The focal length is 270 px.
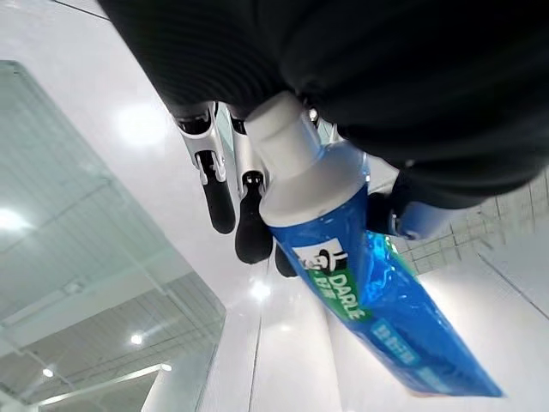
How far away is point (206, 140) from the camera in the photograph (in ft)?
0.437

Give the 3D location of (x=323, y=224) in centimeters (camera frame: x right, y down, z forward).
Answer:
(1.5, 0.1, 9.3)

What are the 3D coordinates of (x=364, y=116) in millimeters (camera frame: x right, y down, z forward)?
(20, -25, 62)

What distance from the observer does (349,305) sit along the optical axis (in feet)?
0.395

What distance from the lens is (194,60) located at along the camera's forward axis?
0.229ft

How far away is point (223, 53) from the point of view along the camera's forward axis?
0.214 feet

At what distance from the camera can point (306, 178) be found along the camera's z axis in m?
0.096

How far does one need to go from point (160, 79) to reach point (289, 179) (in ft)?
0.170

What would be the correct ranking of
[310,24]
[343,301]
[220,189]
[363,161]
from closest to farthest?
[310,24] → [363,161] → [343,301] → [220,189]

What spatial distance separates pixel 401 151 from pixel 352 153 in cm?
3.5

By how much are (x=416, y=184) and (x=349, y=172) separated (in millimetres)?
22

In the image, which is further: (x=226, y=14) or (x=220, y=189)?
(x=220, y=189)

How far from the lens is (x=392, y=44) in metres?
0.048

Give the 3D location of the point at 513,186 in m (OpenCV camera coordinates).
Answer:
(0.058, -0.009, 0.067)

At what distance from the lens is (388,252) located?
0.377 feet

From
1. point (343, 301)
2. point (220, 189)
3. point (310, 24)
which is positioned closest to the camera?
point (310, 24)

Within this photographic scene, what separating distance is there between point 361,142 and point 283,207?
0.127 ft

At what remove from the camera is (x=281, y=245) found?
4.36 inches

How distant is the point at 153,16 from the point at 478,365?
8.02 inches

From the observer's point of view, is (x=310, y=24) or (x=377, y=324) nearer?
(x=310, y=24)

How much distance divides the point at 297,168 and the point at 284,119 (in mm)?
19

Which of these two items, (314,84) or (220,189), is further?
(220,189)

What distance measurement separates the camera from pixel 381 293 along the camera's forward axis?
0.120m
